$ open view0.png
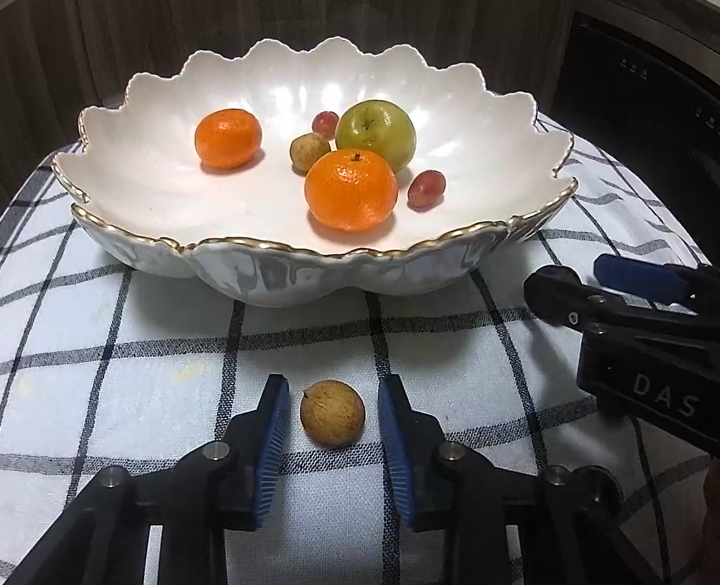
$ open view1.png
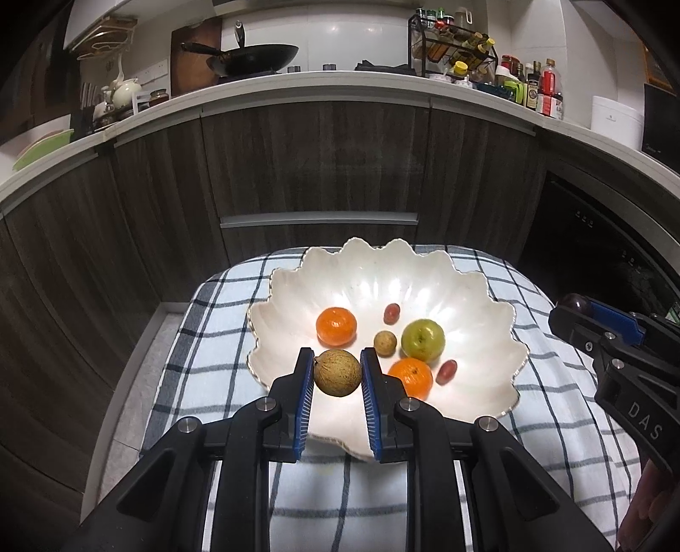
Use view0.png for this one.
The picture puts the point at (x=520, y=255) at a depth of 7.5 in.
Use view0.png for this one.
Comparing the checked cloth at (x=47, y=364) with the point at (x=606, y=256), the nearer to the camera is the checked cloth at (x=47, y=364).
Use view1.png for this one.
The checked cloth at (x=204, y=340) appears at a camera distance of 11.7 in.
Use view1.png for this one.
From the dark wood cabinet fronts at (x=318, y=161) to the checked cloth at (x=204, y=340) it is 20.3 in.
